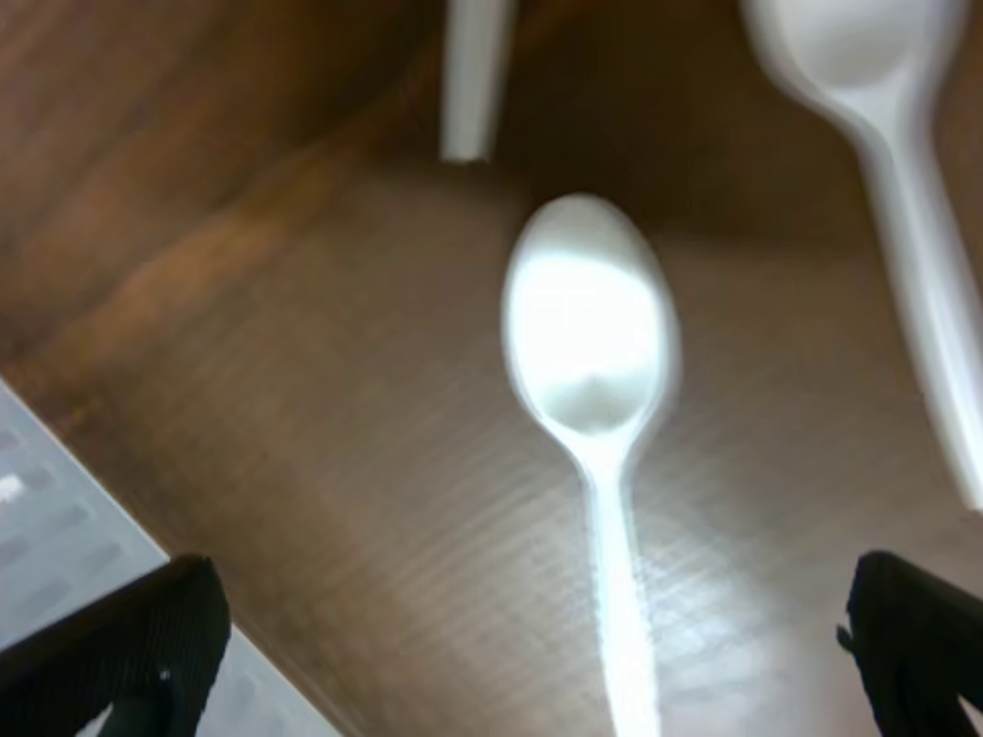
Input: From the wrist cam's point of view, where is the white handle at column 947, row 330 relative to the gripper's aim, horizontally and vertically? (in centimetres) A rough figure will do. Count left and down as positive.
Output: -10, -1
Input: In this wrist-cam shot, is the white spoon at column 592, row 344 right of the fingers?
Output: yes
Input: In the approach direction, what's the distance between the fingertips and the white spoon at column 592, row 344? (in centimetres) A rough figure will do.
Output: 8
